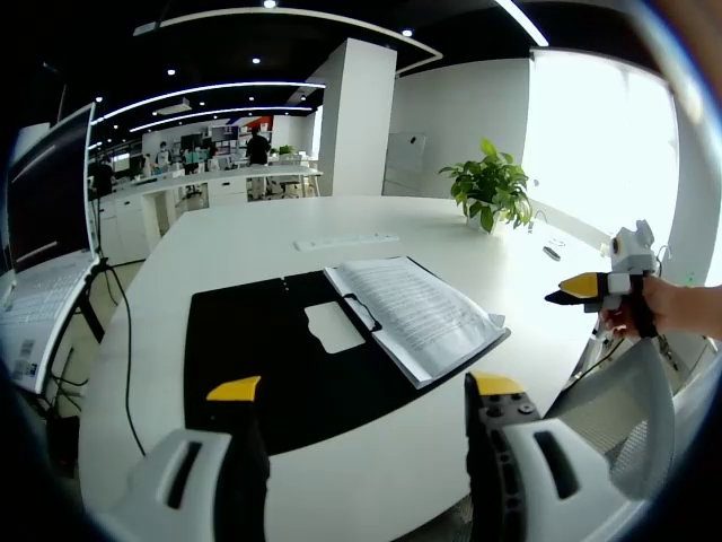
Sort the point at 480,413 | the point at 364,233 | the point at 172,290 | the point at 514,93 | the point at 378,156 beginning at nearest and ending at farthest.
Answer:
1. the point at 480,413
2. the point at 172,290
3. the point at 364,233
4. the point at 514,93
5. the point at 378,156

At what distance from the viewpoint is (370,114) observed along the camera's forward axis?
2562mm

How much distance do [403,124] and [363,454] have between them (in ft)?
13.719

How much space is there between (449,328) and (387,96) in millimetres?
3226

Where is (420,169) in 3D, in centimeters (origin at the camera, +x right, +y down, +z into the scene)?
(80.6, -143.9, 312.4)

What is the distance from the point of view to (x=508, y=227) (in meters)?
1.066

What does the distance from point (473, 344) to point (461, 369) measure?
0.045 m

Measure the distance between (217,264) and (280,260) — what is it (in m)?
0.154

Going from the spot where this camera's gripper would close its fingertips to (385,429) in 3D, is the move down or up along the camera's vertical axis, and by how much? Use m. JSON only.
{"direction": "down", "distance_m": 0.108}

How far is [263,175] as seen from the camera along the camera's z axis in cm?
215.5

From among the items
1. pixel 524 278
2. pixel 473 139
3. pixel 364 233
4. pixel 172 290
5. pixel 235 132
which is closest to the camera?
pixel 172 290

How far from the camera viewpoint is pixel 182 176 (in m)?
2.297

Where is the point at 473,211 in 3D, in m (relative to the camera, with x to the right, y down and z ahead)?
(0.420, -0.226, 0.826)

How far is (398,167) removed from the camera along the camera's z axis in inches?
135.30

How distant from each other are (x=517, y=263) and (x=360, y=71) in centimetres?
293.7

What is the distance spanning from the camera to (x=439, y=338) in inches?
12.61

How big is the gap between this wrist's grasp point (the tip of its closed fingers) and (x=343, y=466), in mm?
138

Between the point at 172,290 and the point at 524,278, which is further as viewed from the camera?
the point at 524,278

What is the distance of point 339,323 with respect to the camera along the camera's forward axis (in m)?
0.349

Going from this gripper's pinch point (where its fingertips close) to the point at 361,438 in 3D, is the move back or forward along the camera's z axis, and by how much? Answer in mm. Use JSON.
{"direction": "forward", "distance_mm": 82}

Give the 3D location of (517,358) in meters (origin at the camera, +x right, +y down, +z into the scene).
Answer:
(0.242, 0.139, 0.300)

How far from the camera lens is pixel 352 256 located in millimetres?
563

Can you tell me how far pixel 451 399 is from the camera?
0.801 ft

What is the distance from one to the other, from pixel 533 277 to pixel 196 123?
7896mm

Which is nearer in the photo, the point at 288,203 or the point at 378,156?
the point at 288,203

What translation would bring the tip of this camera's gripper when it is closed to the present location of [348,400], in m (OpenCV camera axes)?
(-0.021, 0.086, 0.122)
